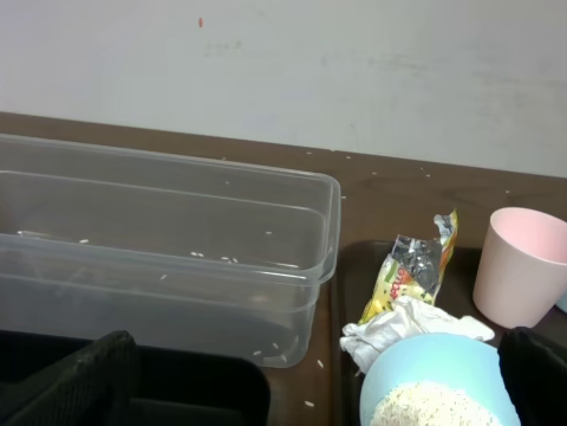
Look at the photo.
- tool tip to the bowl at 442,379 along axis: 0.105 m
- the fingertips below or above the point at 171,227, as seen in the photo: below
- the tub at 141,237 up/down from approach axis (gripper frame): down 0.107 m
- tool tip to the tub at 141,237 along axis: 0.244 m
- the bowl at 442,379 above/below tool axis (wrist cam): down 0.134 m
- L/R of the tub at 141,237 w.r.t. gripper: left
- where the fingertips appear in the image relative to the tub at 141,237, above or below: below
